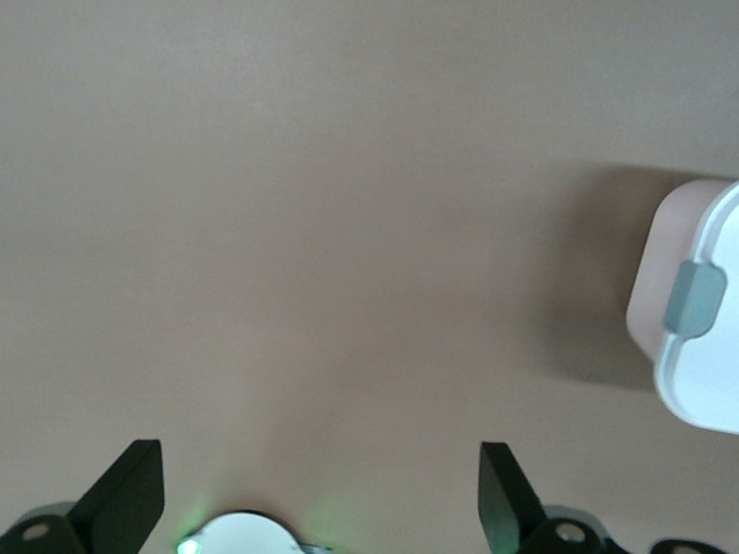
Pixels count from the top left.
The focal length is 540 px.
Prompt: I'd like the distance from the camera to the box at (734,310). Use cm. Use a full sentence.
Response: The distance between the lens and the box at (734,310) is 46.3 cm.

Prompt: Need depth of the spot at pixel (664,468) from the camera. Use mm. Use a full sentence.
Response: The spot at pixel (664,468) lies at roughly 684 mm from the camera.

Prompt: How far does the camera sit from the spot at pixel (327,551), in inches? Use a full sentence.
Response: The spot at pixel (327,551) sits 29.2 in from the camera.

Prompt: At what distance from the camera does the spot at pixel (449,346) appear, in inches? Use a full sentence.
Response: The spot at pixel (449,346) sits 25.6 in from the camera.

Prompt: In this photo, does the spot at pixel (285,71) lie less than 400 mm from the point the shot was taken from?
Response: no

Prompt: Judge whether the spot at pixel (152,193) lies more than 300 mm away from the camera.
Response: yes

